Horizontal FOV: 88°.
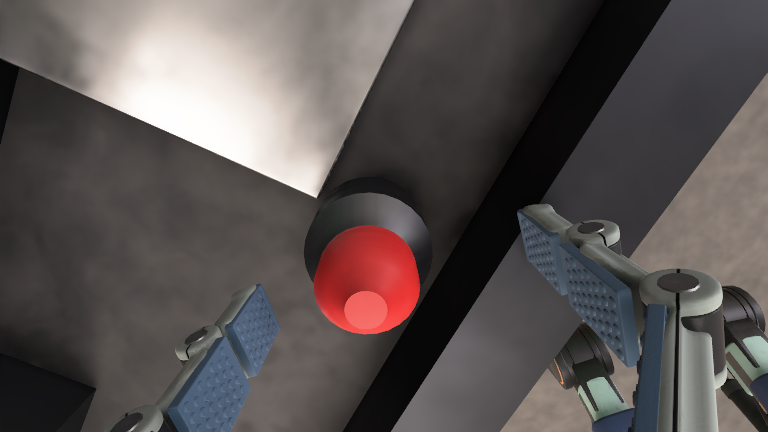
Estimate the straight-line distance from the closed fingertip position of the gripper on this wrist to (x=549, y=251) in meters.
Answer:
0.063

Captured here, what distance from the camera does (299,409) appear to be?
0.892 ft

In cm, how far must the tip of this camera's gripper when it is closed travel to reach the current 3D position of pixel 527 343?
7.5

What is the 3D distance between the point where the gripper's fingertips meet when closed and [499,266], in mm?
48

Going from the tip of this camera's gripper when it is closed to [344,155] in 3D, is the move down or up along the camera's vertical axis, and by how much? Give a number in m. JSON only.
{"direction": "up", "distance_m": 0.061}

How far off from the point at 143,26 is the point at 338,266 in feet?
0.467

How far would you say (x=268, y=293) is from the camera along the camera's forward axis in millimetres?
246

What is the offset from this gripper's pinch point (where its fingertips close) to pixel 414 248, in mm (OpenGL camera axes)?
(10, 12, -19)

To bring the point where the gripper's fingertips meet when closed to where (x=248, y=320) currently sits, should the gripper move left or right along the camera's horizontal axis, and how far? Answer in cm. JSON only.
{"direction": "left", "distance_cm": 5.8}

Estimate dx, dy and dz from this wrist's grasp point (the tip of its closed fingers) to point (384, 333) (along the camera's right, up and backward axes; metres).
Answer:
(-0.004, -0.047, -0.086)

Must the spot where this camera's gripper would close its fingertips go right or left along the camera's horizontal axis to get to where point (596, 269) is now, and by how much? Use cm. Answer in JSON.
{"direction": "right", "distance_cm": 5.5}

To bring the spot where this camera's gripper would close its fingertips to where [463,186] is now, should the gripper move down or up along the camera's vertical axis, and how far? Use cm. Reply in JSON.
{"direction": "up", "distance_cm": 4.4}

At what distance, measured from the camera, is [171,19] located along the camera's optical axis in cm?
18.3

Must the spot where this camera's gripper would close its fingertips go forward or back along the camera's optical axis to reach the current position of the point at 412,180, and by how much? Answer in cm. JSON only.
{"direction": "forward", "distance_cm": 5.7}

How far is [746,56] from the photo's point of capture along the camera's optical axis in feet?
0.507

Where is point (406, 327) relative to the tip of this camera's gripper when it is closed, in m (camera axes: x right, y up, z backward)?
(0.010, -0.043, -0.084)

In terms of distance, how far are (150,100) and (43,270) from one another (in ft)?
0.440

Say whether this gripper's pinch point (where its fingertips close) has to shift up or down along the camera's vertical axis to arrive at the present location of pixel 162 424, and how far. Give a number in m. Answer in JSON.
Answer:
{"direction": "down", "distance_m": 0.030}

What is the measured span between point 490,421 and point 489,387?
2.1cm

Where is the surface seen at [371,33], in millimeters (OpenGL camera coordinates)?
(-6, 89, -196)
